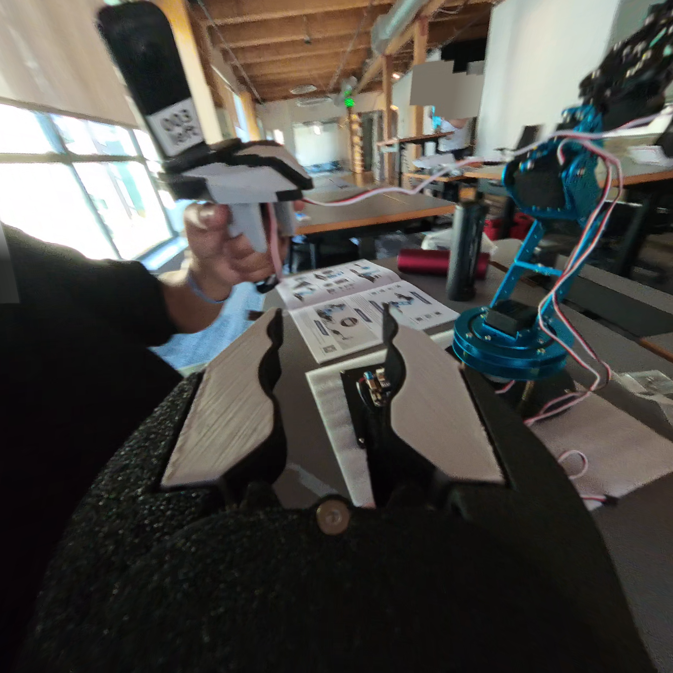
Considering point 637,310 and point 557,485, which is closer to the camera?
point 557,485

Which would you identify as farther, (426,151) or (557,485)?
(426,151)

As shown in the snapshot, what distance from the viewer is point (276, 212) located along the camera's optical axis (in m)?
0.218

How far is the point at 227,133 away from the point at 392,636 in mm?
6095

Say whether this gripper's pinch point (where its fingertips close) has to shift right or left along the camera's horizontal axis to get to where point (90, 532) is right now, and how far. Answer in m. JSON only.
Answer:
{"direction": "left", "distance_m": 0.045}

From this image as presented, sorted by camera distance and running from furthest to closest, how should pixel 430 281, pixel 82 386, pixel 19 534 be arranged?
pixel 430 281, pixel 82 386, pixel 19 534

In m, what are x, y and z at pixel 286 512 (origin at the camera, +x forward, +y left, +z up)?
(0.052, 0.009, -0.033)

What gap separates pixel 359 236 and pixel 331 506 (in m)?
1.255

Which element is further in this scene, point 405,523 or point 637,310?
point 637,310

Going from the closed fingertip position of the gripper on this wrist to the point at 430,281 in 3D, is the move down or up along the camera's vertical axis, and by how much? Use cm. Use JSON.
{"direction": "up", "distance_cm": 11.4}

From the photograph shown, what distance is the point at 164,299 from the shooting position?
0.381 metres

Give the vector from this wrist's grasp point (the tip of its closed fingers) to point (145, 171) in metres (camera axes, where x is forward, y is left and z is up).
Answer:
(2.999, 2.129, 1.829)

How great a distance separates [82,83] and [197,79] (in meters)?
2.277

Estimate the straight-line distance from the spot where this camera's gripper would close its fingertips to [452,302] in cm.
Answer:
48.6

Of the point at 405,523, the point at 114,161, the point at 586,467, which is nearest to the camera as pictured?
the point at 405,523

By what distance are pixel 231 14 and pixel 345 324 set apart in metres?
6.961

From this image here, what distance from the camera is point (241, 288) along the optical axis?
9.042 ft

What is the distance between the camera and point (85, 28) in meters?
2.142

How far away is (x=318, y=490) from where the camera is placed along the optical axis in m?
0.281

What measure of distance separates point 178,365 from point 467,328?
6.001 ft

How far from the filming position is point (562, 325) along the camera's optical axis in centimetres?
31.2

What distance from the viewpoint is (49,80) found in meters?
1.764

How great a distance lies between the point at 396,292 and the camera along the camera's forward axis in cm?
63.6

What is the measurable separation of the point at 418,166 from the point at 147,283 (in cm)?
327.4

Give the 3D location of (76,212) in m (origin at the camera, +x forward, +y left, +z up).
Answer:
(2.164, 1.989, 0.949)

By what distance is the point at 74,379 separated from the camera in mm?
281

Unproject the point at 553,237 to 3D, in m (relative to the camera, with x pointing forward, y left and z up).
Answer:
(2.434, -1.872, 0.854)
